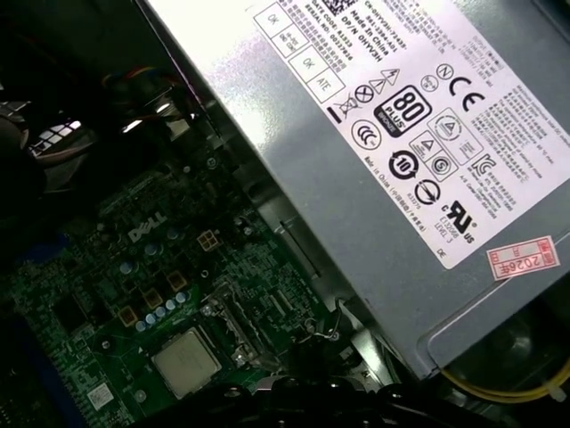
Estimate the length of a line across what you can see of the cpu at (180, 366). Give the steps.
Physical size ≈ 3.3 cm
Opposite edges: (163, 377), (209, 349)
Size in the image = √((209 − 163)² + (377 − 349)²) = 54 px
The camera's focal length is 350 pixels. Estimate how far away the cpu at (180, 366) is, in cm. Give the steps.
Depth = focal length × physical size / size in the image = 350 × 3.3 / 54 = 21.4 cm
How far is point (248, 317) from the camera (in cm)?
21.7
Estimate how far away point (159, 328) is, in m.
0.22
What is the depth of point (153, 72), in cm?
15.1
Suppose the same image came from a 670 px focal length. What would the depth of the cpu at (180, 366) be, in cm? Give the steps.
Depth = focal length × physical size / size in the image = 670 × 3.3 / 54 = 40.9 cm
